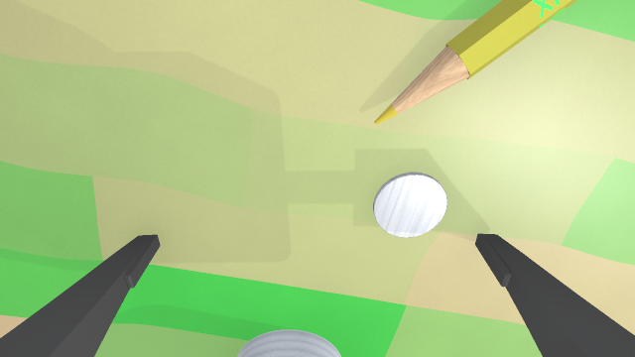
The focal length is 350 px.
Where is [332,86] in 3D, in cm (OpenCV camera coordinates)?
(0.4, -2.5, 9.3)

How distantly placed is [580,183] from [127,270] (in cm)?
13.7

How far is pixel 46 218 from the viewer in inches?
4.34

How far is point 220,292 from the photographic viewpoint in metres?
0.125

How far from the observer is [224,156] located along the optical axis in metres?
0.102

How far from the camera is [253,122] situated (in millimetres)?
97

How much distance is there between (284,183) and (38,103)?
0.070 meters

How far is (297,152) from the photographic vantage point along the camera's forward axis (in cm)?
10.1

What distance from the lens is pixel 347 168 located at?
0.104 metres

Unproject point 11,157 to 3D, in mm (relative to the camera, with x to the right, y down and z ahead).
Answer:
(-89, -6, 101)

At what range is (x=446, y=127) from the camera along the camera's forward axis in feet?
0.323

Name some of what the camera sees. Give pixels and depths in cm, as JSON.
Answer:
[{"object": "pencil", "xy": [476, 49], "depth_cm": 8.0}, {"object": "coin", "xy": [410, 204], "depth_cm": 10.7}]

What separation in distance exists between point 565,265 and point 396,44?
3.84 inches

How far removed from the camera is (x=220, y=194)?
0.352ft
